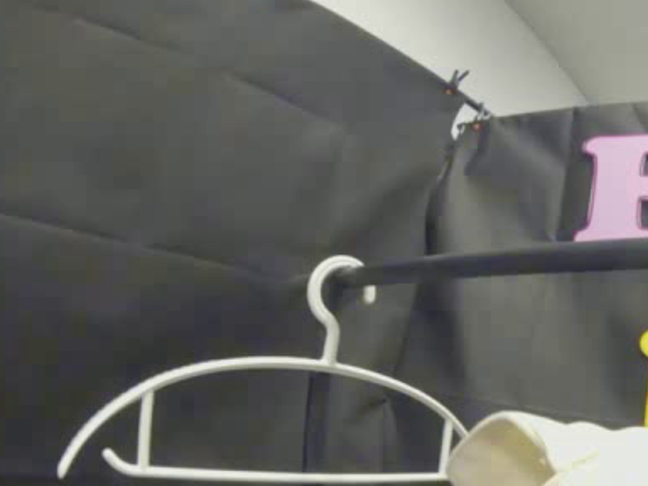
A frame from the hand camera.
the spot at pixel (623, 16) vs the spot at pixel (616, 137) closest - the spot at pixel (616, 137)
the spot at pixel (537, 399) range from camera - 89.1 cm
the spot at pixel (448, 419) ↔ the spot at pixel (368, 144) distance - 88.0 cm
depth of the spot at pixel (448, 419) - 47.5 cm
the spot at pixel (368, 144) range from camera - 123.5 cm
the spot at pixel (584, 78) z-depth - 258.7 cm
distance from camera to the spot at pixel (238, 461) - 87.7 cm
